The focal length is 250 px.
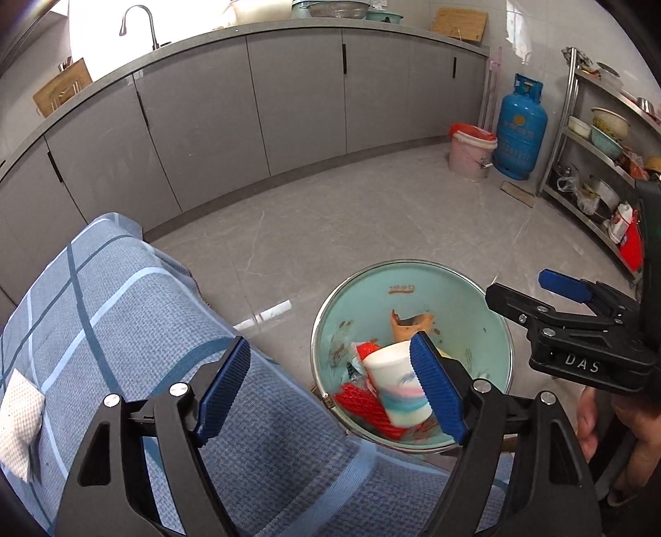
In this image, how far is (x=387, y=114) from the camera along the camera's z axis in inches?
43.69

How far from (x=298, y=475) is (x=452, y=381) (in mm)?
76

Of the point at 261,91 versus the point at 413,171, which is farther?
the point at 413,171

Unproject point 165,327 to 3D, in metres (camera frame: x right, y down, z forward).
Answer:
(-0.105, 0.036, 0.139)

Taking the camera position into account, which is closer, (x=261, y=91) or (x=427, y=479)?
(x=427, y=479)

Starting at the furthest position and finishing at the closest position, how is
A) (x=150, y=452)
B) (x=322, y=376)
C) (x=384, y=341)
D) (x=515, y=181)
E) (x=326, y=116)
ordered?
1. (x=515, y=181)
2. (x=326, y=116)
3. (x=384, y=341)
4. (x=322, y=376)
5. (x=150, y=452)

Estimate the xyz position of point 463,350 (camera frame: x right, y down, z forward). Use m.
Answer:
(0.187, 0.108, 0.304)

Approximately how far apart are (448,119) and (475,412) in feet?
5.848

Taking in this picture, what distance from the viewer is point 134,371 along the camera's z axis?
11.8 cm

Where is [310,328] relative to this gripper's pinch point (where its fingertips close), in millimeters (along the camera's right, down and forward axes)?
(-45, 123, 558)

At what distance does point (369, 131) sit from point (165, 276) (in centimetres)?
124.7

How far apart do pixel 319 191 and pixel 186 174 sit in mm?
582

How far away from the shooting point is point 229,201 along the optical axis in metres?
1.057

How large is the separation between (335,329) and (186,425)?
259mm

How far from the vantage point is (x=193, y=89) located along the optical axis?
2.094 feet

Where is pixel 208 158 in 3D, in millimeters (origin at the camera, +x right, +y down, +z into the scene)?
(-471, -448, 861)

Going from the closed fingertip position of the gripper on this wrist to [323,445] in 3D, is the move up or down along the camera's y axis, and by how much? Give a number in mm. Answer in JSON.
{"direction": "down", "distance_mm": 46}

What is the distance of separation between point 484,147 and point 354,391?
1245 millimetres

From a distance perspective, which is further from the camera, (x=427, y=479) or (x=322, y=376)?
(x=322, y=376)

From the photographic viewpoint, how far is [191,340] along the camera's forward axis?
0.134 metres

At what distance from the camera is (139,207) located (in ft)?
2.678

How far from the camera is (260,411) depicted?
0.353ft

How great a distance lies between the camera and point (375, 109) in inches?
41.84

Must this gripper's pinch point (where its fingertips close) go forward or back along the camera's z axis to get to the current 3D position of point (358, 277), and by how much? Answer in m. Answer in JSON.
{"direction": "forward", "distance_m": 0.155}

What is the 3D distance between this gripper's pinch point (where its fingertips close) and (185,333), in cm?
8.8

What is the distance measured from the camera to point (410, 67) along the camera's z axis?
94.4 centimetres

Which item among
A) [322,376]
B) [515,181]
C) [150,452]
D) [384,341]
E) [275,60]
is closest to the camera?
[150,452]
